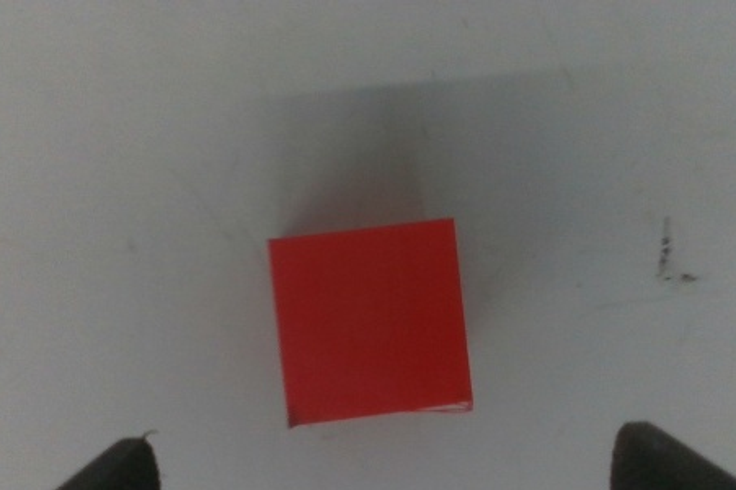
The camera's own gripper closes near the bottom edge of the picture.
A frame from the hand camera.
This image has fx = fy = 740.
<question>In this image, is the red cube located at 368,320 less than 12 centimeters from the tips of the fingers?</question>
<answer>yes</answer>
